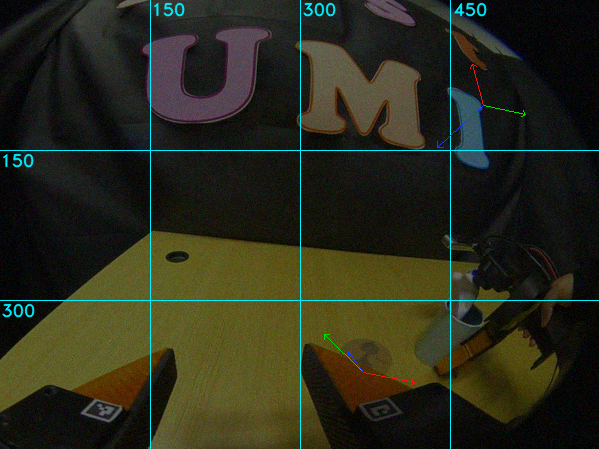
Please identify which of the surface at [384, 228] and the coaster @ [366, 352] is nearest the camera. It's the coaster @ [366, 352].
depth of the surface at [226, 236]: About 61 cm from the camera.
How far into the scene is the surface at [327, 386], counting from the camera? I'd estimate 9 cm.
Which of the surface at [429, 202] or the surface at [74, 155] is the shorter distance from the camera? The nearer one is the surface at [74, 155].
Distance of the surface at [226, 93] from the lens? Roughly 45 cm.
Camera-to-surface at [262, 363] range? About 27 cm from the camera.
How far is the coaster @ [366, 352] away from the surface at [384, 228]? Approximately 42 cm.
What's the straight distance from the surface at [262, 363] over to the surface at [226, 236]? Best guess: 41 cm.
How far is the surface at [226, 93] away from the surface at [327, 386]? Around 57 cm, point to point.
